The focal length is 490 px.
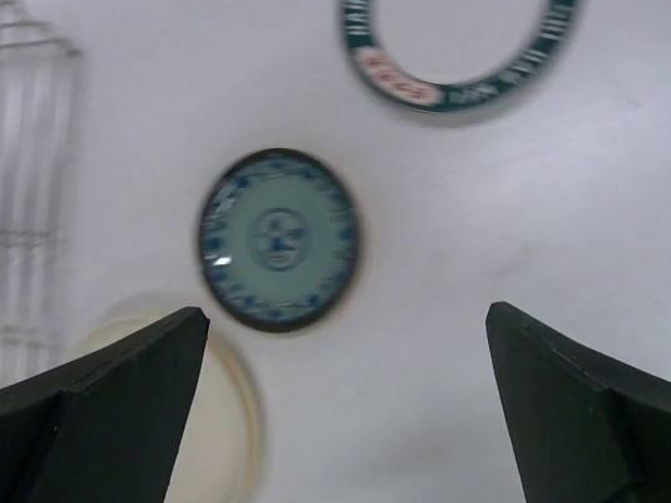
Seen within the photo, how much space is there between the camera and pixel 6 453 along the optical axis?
70 millimetres

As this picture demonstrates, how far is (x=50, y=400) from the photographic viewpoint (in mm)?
82

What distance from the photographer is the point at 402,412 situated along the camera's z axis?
381mm

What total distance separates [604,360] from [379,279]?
29.8 cm

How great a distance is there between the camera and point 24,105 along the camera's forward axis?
20.88 inches

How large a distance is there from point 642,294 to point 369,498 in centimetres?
25.7

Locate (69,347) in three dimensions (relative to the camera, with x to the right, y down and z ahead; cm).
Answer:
(-26.3, 9.5, 49.7)

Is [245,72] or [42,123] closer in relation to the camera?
[245,72]

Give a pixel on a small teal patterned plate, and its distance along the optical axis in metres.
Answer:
(280, 238), 0.415 metres

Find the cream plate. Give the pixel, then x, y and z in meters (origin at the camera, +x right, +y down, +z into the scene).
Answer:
[225,446], at (-0.095, 0.170, 0.433)

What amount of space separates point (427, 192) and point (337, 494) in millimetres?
253

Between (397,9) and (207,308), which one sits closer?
(397,9)

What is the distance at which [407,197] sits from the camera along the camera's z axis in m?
0.386

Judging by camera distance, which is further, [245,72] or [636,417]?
[245,72]

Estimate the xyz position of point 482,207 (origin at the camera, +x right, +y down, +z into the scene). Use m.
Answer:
(0.111, -0.033, 0.366)

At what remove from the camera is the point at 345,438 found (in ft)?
1.299

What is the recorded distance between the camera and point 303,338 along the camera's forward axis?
0.412 meters

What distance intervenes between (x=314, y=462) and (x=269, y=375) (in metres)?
0.080

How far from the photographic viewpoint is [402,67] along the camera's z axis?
38.0cm
